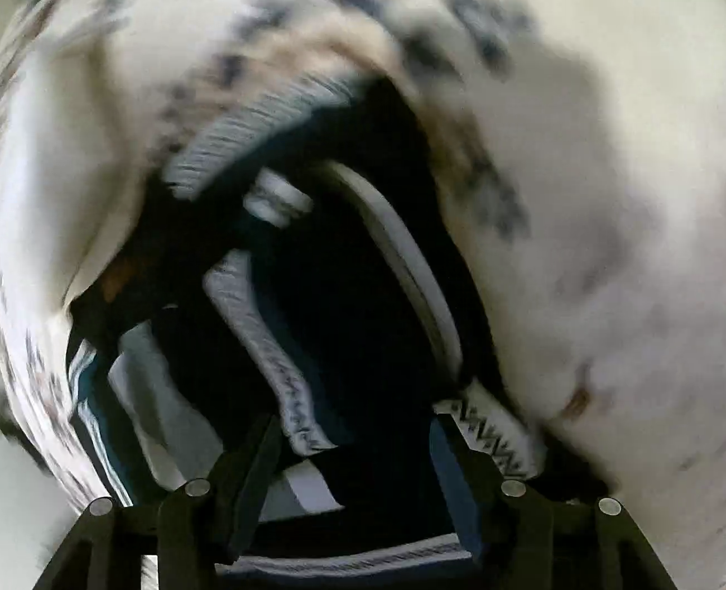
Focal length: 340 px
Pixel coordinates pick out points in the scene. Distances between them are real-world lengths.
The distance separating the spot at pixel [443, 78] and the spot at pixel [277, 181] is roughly 7.0 centimetres.
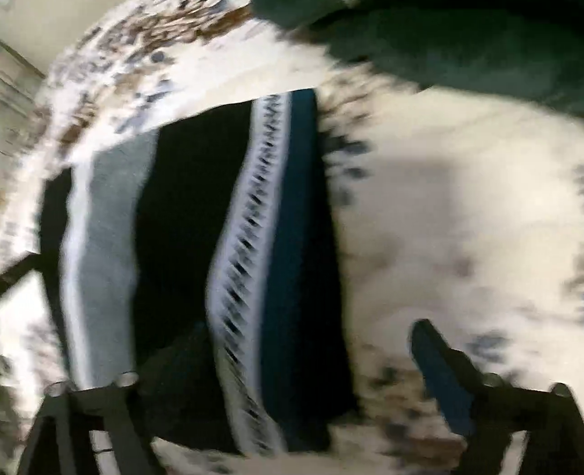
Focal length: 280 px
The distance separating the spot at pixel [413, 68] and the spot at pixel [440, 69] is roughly 1.8 centimetres.
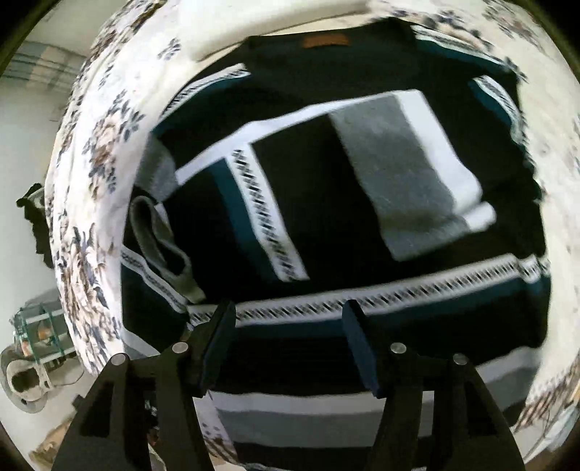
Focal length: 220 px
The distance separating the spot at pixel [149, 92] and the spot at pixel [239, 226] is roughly 22.0 centimetres.
